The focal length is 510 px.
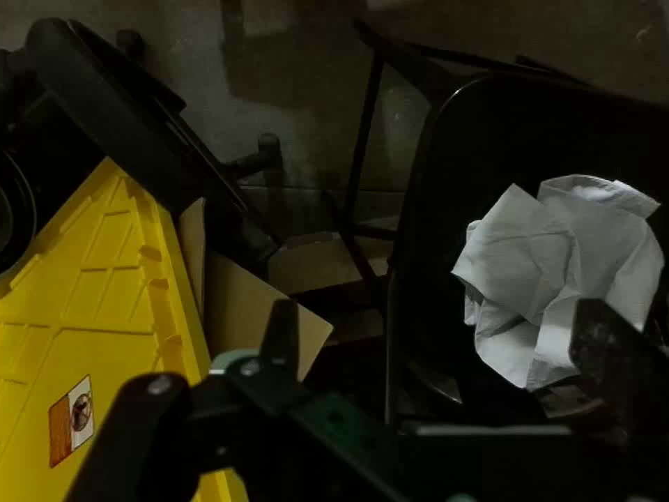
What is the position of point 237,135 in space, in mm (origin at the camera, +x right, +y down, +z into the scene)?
(-251, -298, 1325)

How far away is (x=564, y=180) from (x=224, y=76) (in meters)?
0.920

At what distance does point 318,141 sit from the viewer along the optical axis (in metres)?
1.349

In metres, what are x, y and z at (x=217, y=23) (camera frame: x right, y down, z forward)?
(-0.275, -0.537, 1.213)

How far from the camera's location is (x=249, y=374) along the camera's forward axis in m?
0.113

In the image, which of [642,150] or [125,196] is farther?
[125,196]

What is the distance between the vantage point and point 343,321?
50.67 inches

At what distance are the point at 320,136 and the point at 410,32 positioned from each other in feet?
1.144

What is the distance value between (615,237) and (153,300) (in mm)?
576

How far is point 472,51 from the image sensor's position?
1346 millimetres

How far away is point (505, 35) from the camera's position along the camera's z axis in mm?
1345

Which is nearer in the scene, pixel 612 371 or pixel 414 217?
pixel 612 371

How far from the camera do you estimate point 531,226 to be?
601 millimetres

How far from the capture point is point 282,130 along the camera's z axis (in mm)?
1327

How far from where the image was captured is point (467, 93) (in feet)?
1.847

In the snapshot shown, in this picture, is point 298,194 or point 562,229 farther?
point 298,194

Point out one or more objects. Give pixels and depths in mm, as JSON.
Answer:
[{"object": "towel", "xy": [560, 272], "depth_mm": 607}, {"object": "dark seat", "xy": [518, 132], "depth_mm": 586}]

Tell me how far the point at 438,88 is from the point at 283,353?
52.9cm
